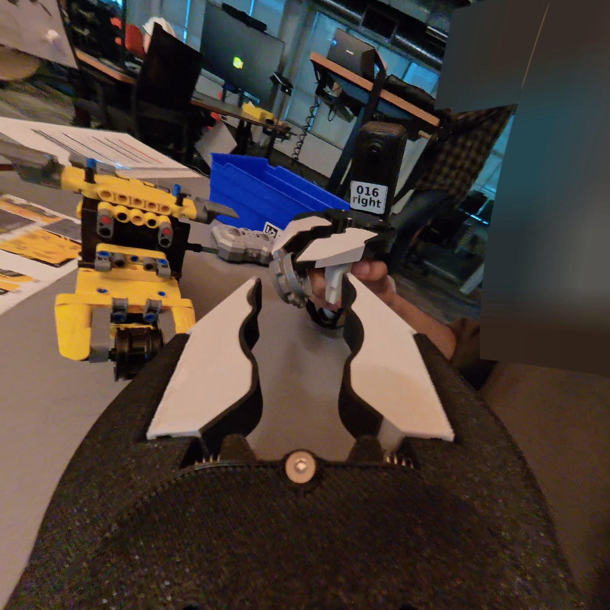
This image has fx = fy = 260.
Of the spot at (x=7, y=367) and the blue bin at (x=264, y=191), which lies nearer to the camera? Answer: spot at (x=7, y=367)
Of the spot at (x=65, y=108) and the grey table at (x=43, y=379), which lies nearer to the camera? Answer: grey table at (x=43, y=379)
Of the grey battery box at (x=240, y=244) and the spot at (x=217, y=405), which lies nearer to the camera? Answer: spot at (x=217, y=405)
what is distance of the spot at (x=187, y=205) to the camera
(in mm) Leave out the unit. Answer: 184
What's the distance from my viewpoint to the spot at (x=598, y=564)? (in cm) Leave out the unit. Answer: 14.5
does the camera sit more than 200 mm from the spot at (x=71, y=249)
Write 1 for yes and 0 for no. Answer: 1
